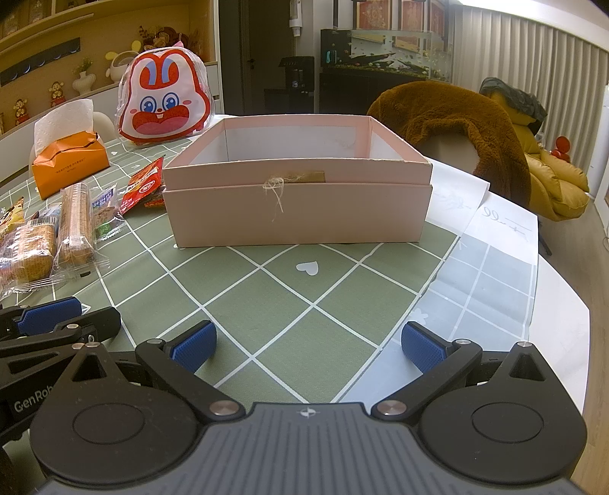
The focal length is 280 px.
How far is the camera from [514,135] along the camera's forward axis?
473mm

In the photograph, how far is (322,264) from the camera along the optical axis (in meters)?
0.20

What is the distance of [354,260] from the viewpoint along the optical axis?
20.3 cm

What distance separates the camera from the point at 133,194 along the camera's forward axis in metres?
0.28

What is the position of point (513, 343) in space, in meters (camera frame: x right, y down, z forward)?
(0.130, 0.054, 0.142)

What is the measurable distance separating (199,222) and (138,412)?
172 millimetres

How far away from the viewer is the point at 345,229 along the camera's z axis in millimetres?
211

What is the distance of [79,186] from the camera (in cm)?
25.1

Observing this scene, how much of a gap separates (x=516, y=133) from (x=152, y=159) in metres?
0.75

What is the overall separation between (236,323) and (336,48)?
2383 mm

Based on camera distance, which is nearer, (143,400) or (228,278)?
(143,400)

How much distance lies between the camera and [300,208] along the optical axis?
0.20m

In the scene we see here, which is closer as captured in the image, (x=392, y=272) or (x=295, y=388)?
(x=295, y=388)

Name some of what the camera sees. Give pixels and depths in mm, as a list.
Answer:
- open pink box [299, 211]: 200 mm
- green checked tablecloth [289, 289]: 181 mm

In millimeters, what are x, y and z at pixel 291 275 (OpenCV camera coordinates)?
(-12, 11, 191)

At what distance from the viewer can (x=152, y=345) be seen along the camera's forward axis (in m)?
0.08

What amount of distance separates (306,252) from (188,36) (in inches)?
67.66
